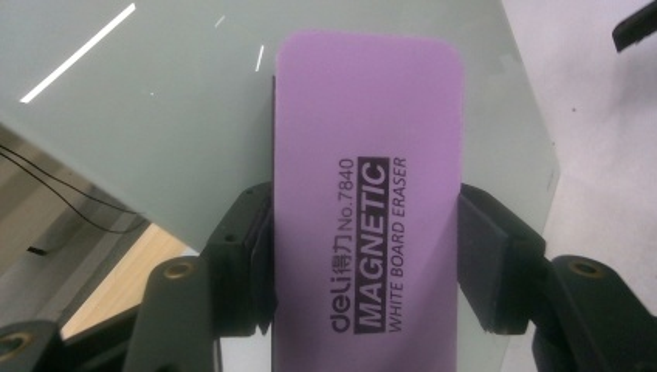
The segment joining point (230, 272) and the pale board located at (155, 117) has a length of 2.1 inches.
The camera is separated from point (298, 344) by 3.0 inches.
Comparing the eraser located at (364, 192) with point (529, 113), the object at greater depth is point (529, 113).
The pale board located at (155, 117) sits 3.6 inches from the camera.
